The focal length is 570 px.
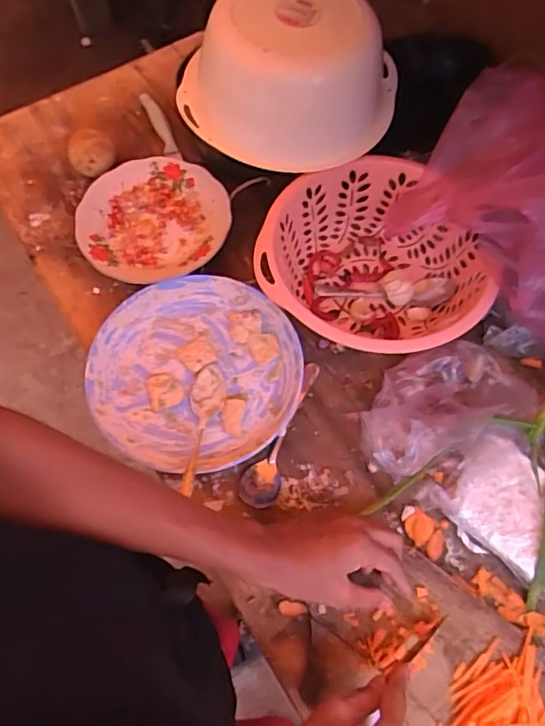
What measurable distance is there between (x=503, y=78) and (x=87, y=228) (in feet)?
1.596

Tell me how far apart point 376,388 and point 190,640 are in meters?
0.323

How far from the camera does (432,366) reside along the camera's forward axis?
578 millimetres

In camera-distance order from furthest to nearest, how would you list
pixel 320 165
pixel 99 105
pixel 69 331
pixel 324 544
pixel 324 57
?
pixel 69 331
pixel 99 105
pixel 320 165
pixel 324 57
pixel 324 544

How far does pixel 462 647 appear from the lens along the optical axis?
0.501 metres

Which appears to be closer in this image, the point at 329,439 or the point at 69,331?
the point at 329,439

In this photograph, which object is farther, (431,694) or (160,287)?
(160,287)

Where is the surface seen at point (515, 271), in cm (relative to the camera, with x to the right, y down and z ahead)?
(22.6, -8.5, 52.6)

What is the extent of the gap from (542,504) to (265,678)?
3.044ft

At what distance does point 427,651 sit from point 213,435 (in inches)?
11.11

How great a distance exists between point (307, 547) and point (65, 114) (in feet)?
2.198

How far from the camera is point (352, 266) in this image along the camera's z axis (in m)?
0.678

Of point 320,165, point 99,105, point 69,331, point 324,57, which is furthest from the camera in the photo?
point 69,331

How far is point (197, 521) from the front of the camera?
0.432 metres

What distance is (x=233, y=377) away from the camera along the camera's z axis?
2.045 feet

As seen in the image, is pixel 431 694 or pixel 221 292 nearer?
pixel 431 694

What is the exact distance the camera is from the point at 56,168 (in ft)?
2.467

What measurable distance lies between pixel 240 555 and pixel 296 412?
193 mm

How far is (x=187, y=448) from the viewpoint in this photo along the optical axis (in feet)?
1.922

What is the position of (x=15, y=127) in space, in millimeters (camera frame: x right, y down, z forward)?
(-351, -322, 776)

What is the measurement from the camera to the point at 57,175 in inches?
29.59

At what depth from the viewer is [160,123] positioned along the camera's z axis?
2.572 feet

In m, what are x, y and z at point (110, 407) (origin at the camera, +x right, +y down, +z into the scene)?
(-0.172, 0.047, 0.604)
